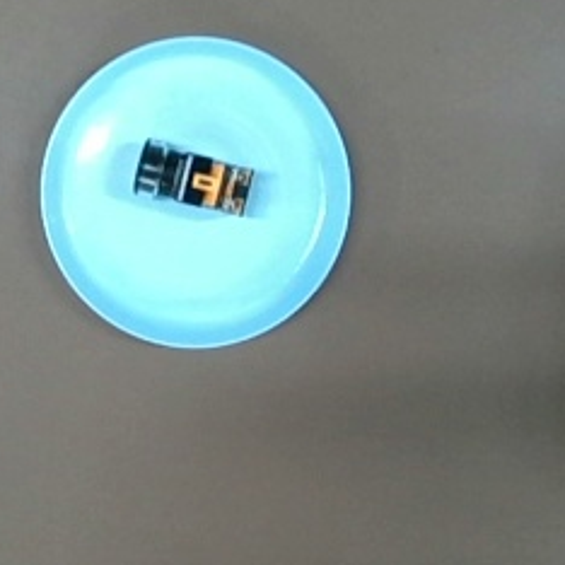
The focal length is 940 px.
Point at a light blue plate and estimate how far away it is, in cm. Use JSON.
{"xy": [189, 278], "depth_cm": 58.1}
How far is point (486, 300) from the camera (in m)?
0.592
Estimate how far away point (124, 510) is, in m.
0.601
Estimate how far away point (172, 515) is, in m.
0.602
